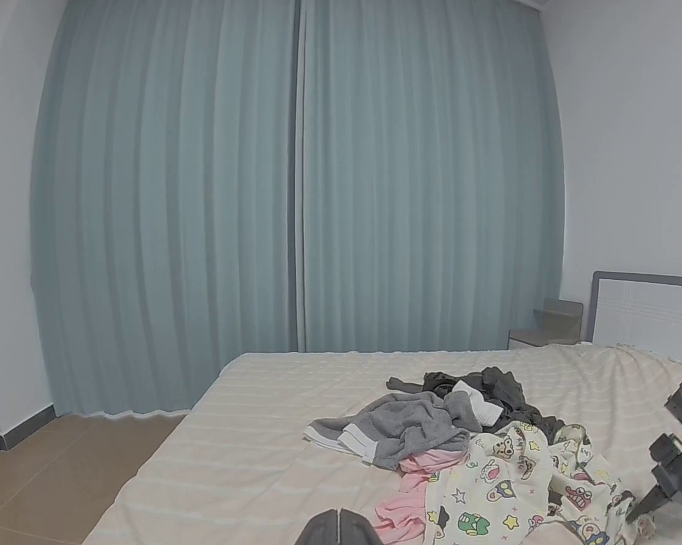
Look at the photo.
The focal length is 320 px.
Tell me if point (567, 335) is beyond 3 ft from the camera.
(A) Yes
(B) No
A

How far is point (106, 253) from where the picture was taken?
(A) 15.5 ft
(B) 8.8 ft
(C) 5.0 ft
C

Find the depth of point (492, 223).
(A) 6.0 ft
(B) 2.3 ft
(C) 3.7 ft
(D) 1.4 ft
A

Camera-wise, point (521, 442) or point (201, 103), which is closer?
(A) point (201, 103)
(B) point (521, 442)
B

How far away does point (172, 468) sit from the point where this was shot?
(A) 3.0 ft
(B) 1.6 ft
B

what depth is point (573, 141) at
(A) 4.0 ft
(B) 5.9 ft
B

